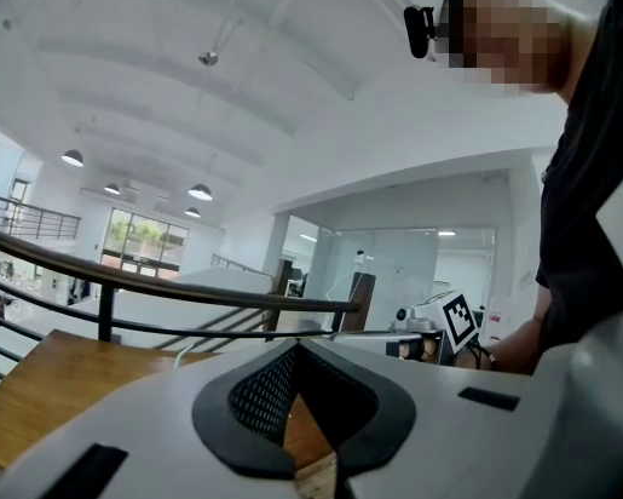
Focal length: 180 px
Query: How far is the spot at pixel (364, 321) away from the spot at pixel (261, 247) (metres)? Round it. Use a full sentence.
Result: The real-world distance between the spot at pixel (364, 321) and the spot at pixel (261, 247) is approximately 2.7 metres.
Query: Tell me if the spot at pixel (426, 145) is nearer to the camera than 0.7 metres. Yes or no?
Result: No
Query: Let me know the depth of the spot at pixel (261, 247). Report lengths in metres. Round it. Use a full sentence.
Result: From where the picture was taken, the spot at pixel (261, 247) is about 3.7 metres away.
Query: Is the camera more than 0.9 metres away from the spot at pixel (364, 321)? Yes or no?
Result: Yes
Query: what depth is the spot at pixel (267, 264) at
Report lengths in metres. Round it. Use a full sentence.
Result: In this image, the depth of the spot at pixel (267, 264) is roughly 3.5 metres.
